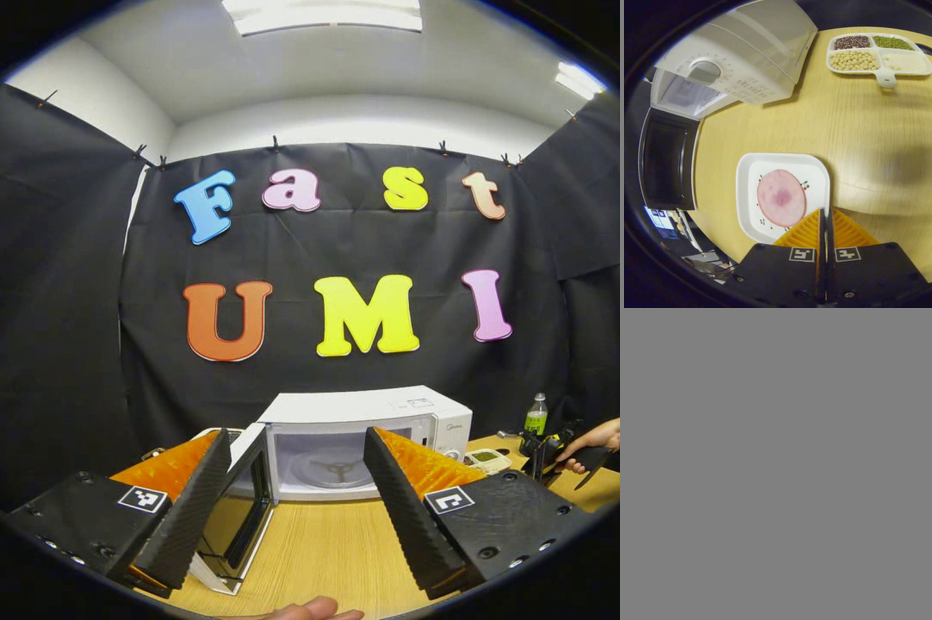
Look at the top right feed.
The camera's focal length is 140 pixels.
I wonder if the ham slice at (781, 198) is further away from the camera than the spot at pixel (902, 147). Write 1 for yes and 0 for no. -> 1
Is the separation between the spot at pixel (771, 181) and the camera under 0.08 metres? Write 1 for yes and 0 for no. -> 0
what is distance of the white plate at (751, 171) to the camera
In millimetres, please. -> 222
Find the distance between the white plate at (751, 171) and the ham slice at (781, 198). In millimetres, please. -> 75
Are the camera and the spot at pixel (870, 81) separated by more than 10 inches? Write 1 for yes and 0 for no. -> 0
